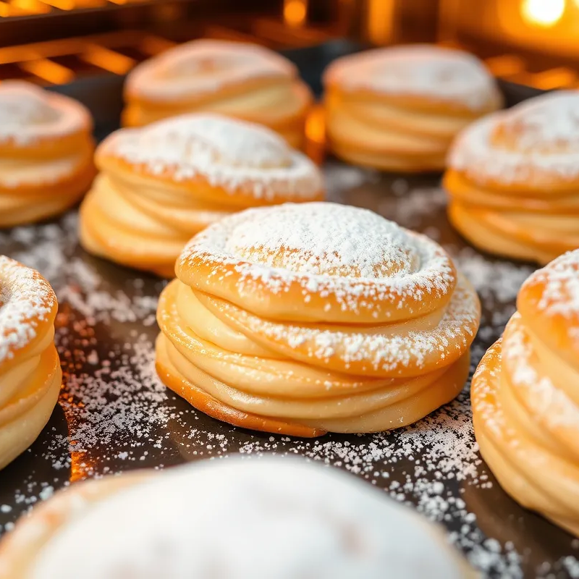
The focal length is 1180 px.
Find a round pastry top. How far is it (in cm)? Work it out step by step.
Location: (320, 262)
Endpoints: (184, 249), (456, 278)
Span in pixels = √((456 - 184)² + (278 - 249)²) = 274 px
True span ≈ 7.7 cm
Distance from the camera = focal length × true span / span in pixels = 1180 × 7.7 / 274 = 33.2 cm
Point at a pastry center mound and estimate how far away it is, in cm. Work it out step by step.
Location: (326, 242)
Endpoints: (230, 234), (416, 252)
Span in pixels = √((416 - 230)² + (252 - 234)²) = 187 px
True span ≈ 5.4 cm
Distance from the camera = focal length × true span / span in pixels = 1180 × 5.4 / 187 = 34.1 cm
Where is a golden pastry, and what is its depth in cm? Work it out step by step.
Location: (314, 323)
Endpoints: (158, 318), (475, 326)
Span in pixels = √((475 - 158)² + (326 - 318)²) = 317 px
True span ≈ 8.9 cm
Distance from the camera = focal length × true span / span in pixels = 1180 × 8.9 / 317 = 33.1 cm
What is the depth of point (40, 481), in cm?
31.4
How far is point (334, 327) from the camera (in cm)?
32.2
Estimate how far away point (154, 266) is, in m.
0.406
